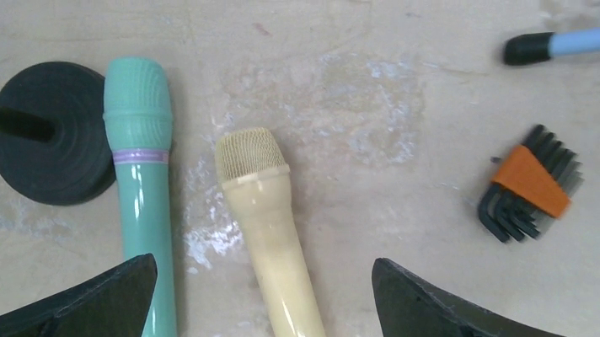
Measured along the approach axis, the fingertips are short of the teal microphone by 119 millimetres.
Along the tool axis, the black round-base pole near (51, 156) sits beyond the tool tip by 121 millimetres.
The lateral shift required before the jaws line up with the teal microphone is 85 millimetres to the left.
The lateral offset of the black round-base pole near (51, 156) from the gripper fingertips is 161 millimetres to the left.
